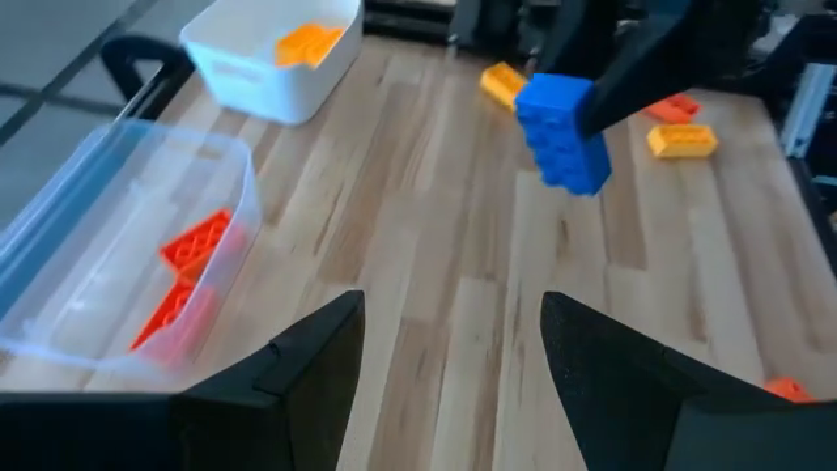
the blue block @ (570, 157) offset from fingertips along pointing direction (centimeters) ... 13
forward distance from the gripper tips along the gripper's axis to the orange block @ (187, 253) (centimeters) ... 23
sideways and up-down end effector shift to the blue block @ (570, 157) (centimeters; positive means right and down) ... (7, -2)
the orange block @ (187, 253) L/R of the jaws ... left
